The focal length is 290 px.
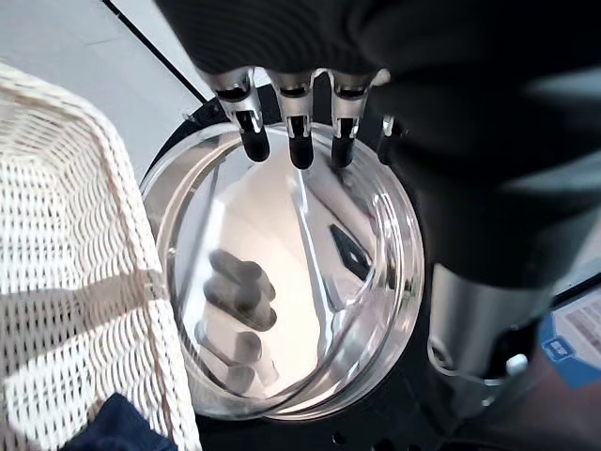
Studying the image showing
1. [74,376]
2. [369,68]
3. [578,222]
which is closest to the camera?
[578,222]

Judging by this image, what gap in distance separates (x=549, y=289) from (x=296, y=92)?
122 millimetres

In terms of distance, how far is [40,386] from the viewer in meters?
0.202

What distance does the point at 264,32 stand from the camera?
6.8 centimetres

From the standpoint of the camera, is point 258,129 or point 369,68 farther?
point 258,129

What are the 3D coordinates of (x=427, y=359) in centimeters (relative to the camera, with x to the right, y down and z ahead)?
(9.4, 9.2, 23.1)

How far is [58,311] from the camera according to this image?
0.230 m

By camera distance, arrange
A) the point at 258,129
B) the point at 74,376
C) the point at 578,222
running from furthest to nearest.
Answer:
the point at 74,376 > the point at 258,129 > the point at 578,222

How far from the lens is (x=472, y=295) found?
2.80 inches

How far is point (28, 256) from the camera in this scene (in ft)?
0.743

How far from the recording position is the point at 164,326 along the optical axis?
232 mm

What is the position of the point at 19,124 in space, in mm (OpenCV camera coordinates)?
(-224, -92, 226)

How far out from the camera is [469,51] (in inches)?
1.80

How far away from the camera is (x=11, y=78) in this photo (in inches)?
8.04

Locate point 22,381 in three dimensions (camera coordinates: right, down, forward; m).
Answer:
(-0.192, 0.094, 0.196)

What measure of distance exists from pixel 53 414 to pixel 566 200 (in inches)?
11.60

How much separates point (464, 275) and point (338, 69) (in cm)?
6.2

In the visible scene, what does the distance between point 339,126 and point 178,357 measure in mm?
206

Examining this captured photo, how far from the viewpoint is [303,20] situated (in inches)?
2.44

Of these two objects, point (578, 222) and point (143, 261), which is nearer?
point (578, 222)

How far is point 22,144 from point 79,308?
141mm

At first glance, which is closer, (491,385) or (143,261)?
(491,385)

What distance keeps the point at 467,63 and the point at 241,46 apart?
54 mm
